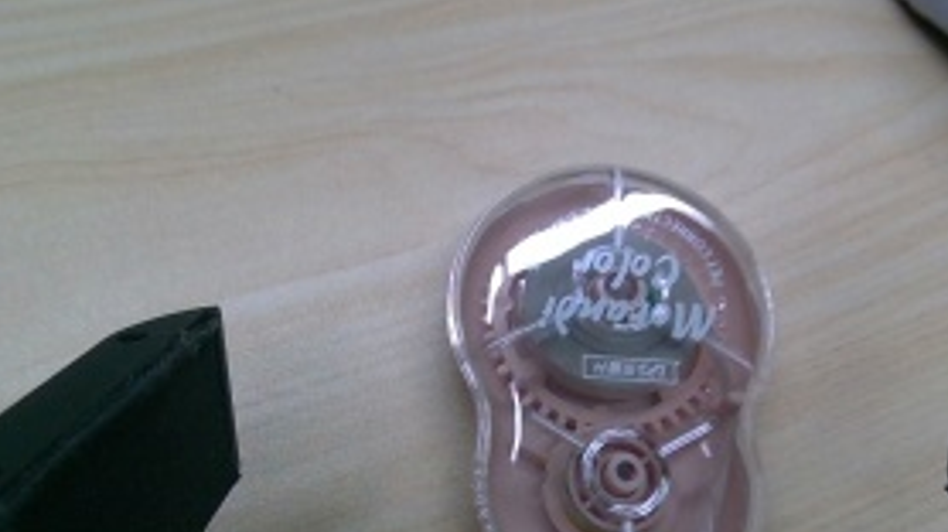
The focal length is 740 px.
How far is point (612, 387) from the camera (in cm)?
10.5
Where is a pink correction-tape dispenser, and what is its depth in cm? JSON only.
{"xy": [608, 288], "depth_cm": 11.1}
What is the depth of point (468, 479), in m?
0.112
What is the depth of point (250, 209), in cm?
13.2
